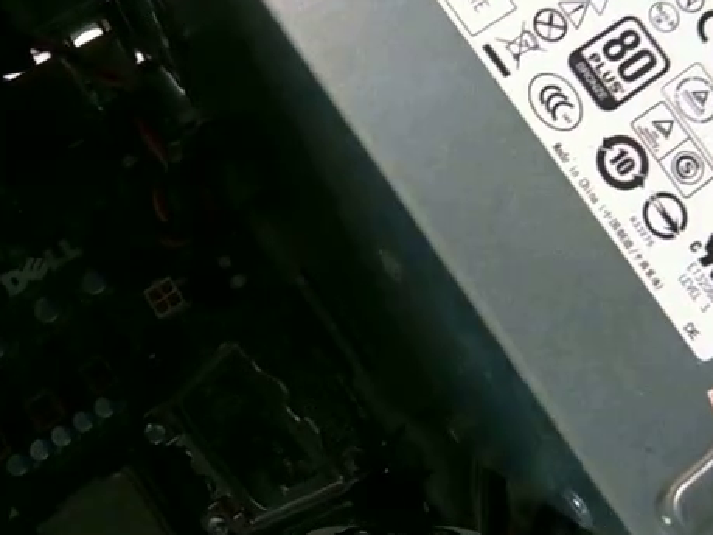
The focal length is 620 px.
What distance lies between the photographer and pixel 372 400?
8.40 inches

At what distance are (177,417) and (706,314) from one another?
16.6 cm

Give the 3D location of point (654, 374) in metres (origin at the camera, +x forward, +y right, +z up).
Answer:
(0.073, 0.036, -0.013)

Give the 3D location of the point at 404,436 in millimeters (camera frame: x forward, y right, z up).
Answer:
(218, 17, -59)

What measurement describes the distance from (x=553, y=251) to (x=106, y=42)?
16.5 cm

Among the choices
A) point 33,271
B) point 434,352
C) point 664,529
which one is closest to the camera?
point 664,529

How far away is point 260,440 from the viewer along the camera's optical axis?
0.671 ft

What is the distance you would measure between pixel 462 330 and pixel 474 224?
0.017 metres

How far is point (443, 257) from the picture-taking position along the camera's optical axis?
72 millimetres

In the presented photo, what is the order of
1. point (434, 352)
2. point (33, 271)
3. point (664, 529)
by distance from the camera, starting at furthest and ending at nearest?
point (33, 271)
point (434, 352)
point (664, 529)

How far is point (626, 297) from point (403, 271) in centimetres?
3.3

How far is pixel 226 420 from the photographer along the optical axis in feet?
0.667

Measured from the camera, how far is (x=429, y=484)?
0.218 metres

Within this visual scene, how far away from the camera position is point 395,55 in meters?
0.074

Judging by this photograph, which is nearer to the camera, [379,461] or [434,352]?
[434,352]

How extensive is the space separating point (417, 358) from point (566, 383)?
5.9 cm

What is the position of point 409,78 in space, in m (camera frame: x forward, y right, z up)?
(0.074, 0.006, 0.023)

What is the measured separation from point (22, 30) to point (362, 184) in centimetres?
13.3

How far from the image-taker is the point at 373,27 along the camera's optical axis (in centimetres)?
7.4

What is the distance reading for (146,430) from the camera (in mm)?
198

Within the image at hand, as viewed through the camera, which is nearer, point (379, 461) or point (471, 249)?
point (471, 249)

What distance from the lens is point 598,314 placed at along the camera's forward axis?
73mm

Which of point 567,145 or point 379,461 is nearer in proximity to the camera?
point 567,145
